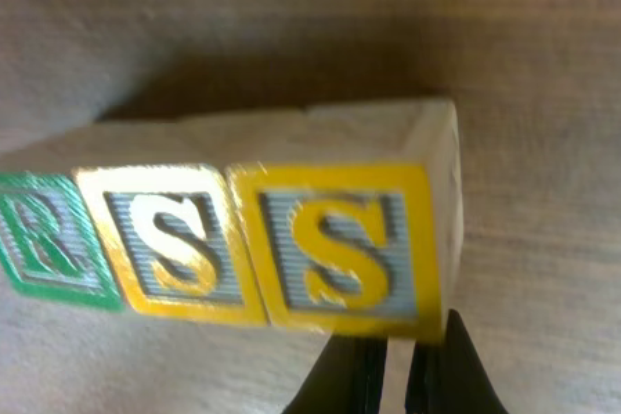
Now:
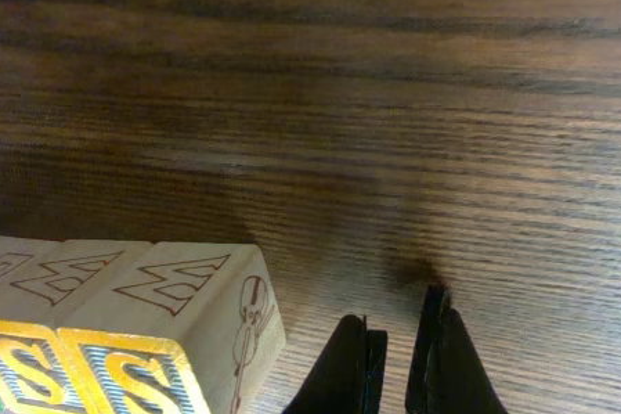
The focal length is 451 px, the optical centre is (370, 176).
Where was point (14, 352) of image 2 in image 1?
[158, 218]
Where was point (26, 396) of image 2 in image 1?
[162, 288]
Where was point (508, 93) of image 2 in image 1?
out of view
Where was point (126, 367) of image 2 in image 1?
[322, 221]
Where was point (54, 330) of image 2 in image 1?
[224, 172]
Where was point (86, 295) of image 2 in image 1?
[250, 144]
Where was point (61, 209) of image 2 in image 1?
[184, 76]
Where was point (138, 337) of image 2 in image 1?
[360, 163]
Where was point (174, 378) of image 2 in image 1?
[395, 230]
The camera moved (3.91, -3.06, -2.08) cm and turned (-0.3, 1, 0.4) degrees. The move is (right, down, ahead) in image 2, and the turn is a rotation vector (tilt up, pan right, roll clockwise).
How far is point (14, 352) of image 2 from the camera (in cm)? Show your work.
In image 1: (158, 218)
Lens distortion: small
Corrected for the turn = (158, 218) rotated by (0.3, -1, -0.4) degrees = (149, 217)
Parallax in x = 149 - 14 = 135 px
Pixels from centre = 149 - 370 = -221 px
Depth = (focal length × move right - pixels from centre × move ahead) / parallax = (451 × 3.91 - (-221) × (-2.08)) / 135 = (1763.41 - 459.68) / 135 = 1303.73 / 135 = 9.7 cm
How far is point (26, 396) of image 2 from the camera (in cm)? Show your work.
In image 1: (162, 288)
Lens distortion: small
Corrected for the turn = (162, 288) rotated by (0.3, -1, -0.4) degrees = (153, 288)
Parallax in x = 153 - 26 = 127 px
Pixels from centre = 153 - 370 = -217 px
Depth = (focal length × move right - pixels from centre × move ahead) / parallax = (451 × 3.91 - (-217) × (-2.08)) / 127 = (1763.41 - 451.36) / 127 = 1312.05 / 127 = 10.3 cm
